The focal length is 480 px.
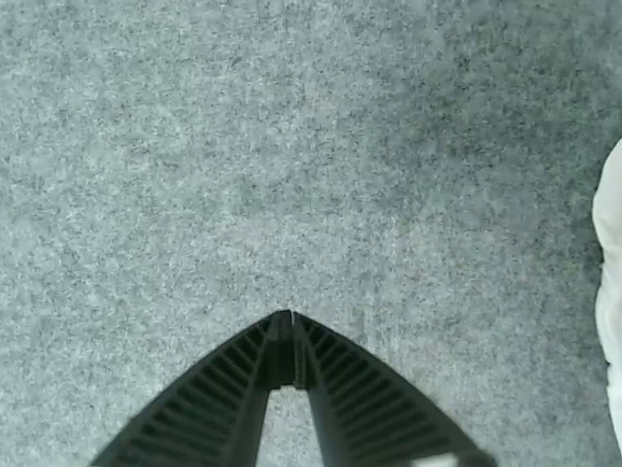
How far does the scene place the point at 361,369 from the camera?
0.106m

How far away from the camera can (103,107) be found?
243 mm

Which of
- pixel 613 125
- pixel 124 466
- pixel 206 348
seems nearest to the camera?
pixel 124 466

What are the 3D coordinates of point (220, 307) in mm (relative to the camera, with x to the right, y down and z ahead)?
(-46, 37, 243)

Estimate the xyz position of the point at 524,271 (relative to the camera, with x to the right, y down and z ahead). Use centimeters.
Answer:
(9.7, 1.7, 21.9)

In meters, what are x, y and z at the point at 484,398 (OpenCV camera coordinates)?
(0.082, 0.078, 0.227)

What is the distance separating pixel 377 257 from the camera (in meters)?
0.228

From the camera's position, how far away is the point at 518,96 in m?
0.213

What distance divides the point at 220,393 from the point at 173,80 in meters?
0.179

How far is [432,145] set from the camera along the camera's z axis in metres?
0.220

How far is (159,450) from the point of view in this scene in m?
0.083

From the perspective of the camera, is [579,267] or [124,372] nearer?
[579,267]

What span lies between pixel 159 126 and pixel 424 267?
0.144 m

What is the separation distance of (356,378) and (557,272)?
0.153 meters

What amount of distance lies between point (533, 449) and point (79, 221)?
0.248 m

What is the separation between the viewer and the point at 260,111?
230 millimetres

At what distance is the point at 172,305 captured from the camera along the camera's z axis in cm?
24.7

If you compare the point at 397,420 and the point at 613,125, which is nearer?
the point at 397,420

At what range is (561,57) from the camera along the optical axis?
209 mm

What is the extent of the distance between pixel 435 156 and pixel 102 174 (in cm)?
16.3

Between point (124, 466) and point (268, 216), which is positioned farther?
point (268, 216)

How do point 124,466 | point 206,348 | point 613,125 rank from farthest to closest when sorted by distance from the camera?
point 206,348 > point 613,125 > point 124,466
